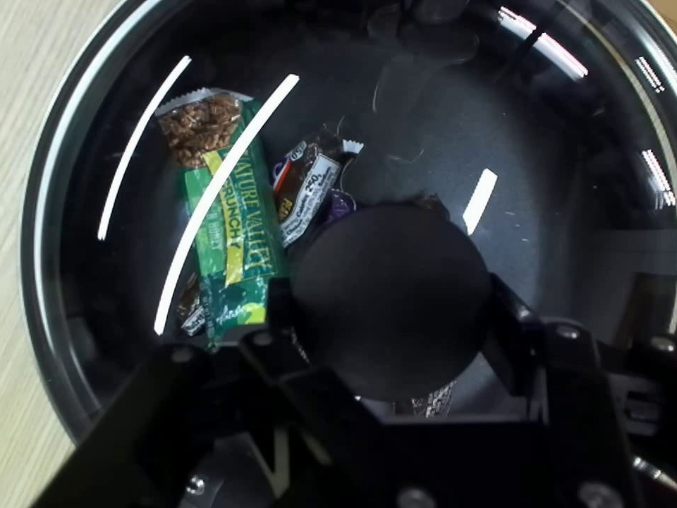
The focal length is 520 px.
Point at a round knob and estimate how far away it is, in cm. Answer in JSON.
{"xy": [389, 299], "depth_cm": 14.6}
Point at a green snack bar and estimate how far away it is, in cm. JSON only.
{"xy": [238, 211], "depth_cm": 23.2}
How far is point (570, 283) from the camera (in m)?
0.26
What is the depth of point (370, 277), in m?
0.15
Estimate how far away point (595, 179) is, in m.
0.24
